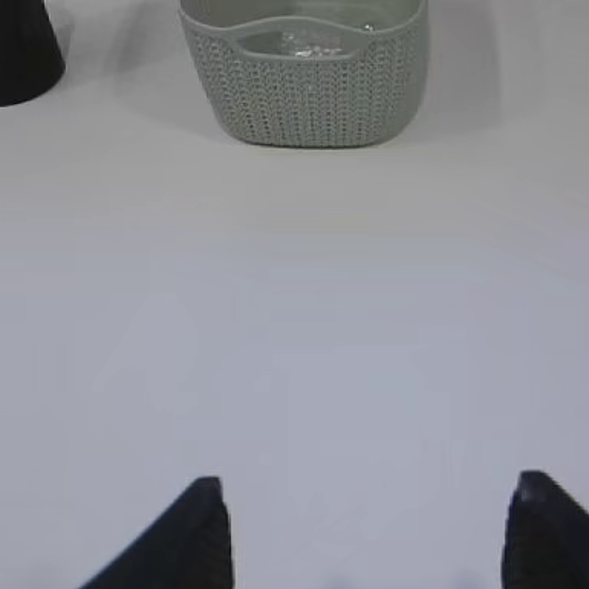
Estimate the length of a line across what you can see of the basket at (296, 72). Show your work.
Actual span ≈ 14.3 cm
Edge pixels: (199, 74), (424, 74)
Span in pixels = 424 − 199 = 225 px
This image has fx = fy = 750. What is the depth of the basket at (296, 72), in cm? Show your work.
Depth = focal length × actual span ÷ span in pixels = 750 × 14.3 ÷ 225 = 47.7 cm
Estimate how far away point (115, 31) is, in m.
0.595
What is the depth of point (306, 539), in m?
0.343
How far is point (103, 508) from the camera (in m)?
0.352
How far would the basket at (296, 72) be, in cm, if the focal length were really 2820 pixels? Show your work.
Depth = focal length × actual span ÷ span in pixels = 2820 × 14.3 ÷ 225 = 179.2 cm
